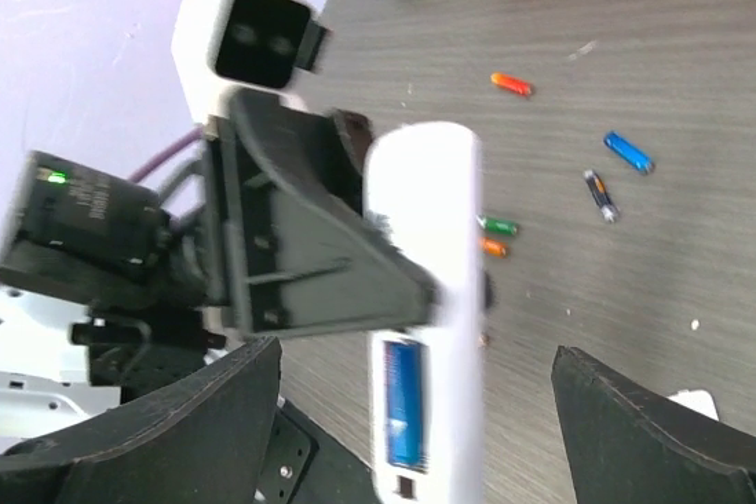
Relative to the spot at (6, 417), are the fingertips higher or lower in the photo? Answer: In the photo, the fingertips appear higher than the spot at (6, 417).
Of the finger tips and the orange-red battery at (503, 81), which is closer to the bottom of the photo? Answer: The finger tips are nearer the bottom of the photo than the orange-red battery at (503, 81).
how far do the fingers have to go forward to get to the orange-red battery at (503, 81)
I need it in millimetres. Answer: I'd say 342 millimetres.
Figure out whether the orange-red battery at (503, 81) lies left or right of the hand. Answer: Right, as far as I can tell.
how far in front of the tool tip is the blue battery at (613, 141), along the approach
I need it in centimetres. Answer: 23.5 centimetres along the approach axis.
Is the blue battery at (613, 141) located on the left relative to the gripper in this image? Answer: Nope
